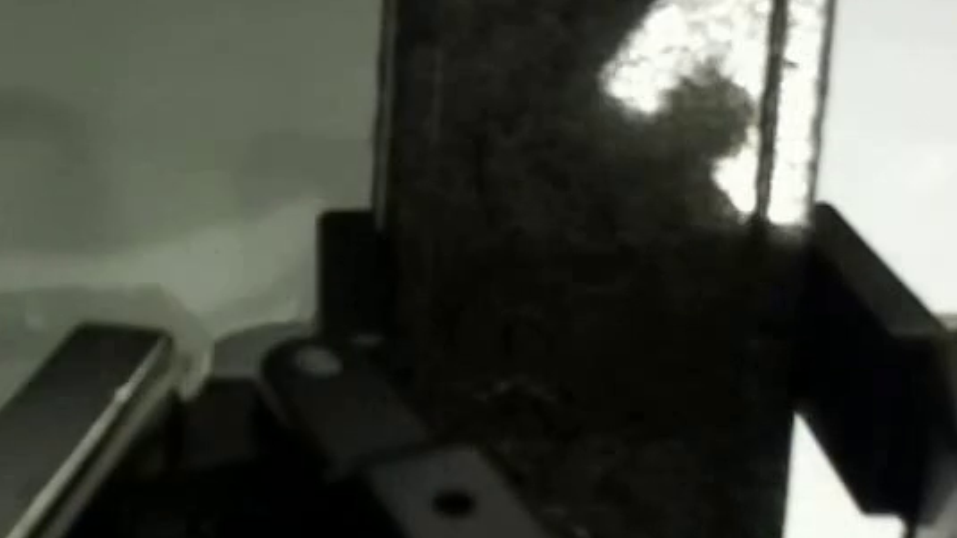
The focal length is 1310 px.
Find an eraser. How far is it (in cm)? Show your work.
Pixel: (591, 224)
Opposite edges: (374, 213), (797, 244)
Apparent size = sqrt((797 - 374)^2 + (244 - 213)^2) = 424 px
Actual size: about 5.1 cm
Distance = focal length * actual size / apparent size = 1310 * 5.1 / 424 = 15.8 cm
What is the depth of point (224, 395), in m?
0.12
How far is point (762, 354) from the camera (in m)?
0.16
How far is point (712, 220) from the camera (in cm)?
15.7
